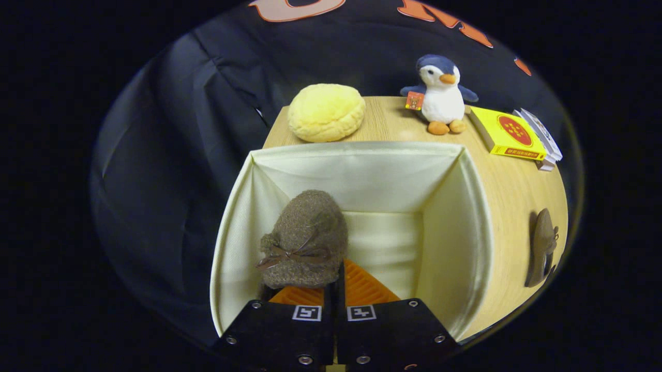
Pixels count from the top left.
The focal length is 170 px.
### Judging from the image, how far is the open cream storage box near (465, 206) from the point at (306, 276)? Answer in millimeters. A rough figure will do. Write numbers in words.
one hundred thirty-eight millimetres

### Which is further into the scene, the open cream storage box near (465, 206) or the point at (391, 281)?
the point at (391, 281)

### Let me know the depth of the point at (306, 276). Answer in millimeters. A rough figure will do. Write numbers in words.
ninety-eight millimetres

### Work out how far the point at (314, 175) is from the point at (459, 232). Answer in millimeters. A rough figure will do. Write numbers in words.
one hundred fifty-four millimetres

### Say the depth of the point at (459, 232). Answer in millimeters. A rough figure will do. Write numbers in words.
one hundred seventeen millimetres

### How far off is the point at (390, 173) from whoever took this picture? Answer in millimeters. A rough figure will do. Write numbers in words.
one hundred fifty-seven millimetres

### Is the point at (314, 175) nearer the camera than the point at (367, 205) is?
yes

